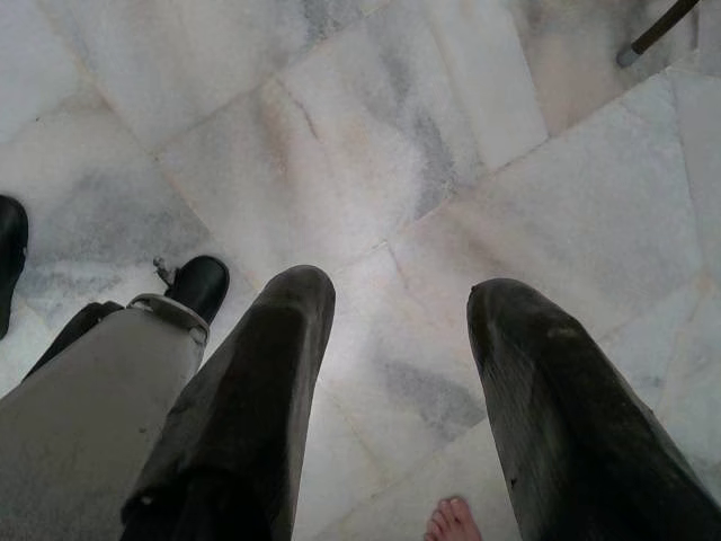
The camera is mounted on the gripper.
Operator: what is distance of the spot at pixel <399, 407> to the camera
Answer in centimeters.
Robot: 74.5 cm.
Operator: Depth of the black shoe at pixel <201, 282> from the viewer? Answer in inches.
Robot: 24.7 in.
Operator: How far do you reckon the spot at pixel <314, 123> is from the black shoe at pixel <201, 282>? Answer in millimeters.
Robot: 272 mm.
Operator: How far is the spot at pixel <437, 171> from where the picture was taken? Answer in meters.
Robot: 0.677 m.
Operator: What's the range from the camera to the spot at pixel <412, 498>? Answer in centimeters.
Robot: 77.7 cm.
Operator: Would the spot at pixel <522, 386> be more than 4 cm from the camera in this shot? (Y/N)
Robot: Y.
